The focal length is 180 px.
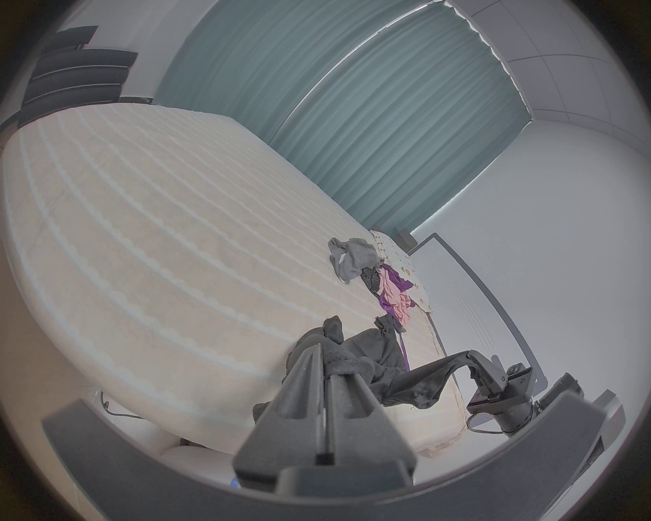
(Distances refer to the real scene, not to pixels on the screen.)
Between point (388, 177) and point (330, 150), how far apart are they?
0.607 meters

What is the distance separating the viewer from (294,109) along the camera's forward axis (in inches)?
48.16

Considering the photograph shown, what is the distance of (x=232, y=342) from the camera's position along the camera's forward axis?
0.231m

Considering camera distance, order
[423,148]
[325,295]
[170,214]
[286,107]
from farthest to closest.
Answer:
[423,148], [286,107], [325,295], [170,214]

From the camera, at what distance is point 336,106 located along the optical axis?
1203 mm

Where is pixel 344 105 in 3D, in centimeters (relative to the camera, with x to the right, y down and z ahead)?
(16.5, -132.6, 119.7)

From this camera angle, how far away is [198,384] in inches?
6.36

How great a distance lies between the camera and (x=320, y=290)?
473 millimetres

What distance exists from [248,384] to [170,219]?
0.324m

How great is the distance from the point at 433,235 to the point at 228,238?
170.6 cm

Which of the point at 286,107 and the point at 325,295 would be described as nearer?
the point at 325,295

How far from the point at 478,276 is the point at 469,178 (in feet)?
3.981

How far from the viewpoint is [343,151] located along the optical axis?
1.427 meters

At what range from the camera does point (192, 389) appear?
0.152 meters

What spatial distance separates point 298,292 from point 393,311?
0.490 meters

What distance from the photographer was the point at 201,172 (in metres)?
0.409

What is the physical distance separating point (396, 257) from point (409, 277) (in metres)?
0.179

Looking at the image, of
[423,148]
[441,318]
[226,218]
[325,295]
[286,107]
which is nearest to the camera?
[226,218]

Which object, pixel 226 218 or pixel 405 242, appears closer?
pixel 226 218

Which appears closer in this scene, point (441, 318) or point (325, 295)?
point (325, 295)

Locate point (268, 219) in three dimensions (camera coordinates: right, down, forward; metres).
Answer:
(-0.171, -0.123, 0.508)

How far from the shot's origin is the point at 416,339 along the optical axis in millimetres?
739

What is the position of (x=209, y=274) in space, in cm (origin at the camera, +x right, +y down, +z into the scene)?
(-20.1, 2.4, 27.2)
